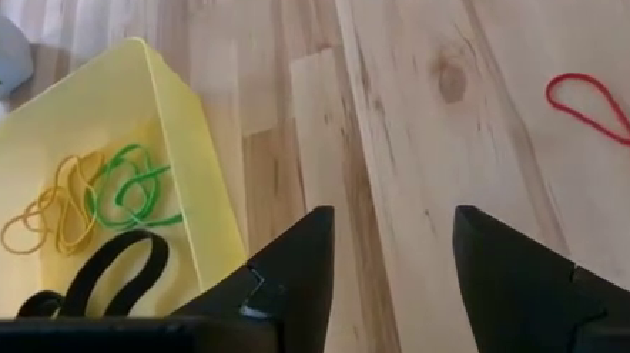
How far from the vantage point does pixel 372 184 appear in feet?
0.95

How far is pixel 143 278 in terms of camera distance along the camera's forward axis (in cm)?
32.0

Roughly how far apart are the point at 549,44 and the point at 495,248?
0.24 metres

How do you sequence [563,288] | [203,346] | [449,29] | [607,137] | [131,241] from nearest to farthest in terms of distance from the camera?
1. [203,346]
2. [563,288]
3. [607,137]
4. [449,29]
5. [131,241]

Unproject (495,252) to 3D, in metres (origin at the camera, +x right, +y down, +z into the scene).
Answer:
(0.032, 0.013, 0.079)

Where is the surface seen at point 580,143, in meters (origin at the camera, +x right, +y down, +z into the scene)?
(0.148, -0.018, 0.242)

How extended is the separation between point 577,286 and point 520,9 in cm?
26.6

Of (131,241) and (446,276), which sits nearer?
(446,276)

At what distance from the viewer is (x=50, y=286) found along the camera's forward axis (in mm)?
367

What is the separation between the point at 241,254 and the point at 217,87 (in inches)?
5.45

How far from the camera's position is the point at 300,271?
0.07 metres

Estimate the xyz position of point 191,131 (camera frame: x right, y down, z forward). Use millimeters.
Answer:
(-83, -31, 321)

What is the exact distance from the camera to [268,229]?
12.20 inches

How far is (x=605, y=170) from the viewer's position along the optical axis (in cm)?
23.3

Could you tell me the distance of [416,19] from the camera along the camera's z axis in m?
0.31

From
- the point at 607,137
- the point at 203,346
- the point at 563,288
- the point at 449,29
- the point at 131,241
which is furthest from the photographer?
the point at 131,241

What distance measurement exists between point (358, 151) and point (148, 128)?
0.18 m

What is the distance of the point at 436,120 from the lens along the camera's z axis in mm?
283

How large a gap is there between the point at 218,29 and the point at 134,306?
0.22 metres

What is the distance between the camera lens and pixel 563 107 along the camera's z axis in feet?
0.82

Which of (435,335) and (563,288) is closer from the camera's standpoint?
(563,288)

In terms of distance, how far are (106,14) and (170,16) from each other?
0.08 metres

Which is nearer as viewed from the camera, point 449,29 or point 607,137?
point 607,137
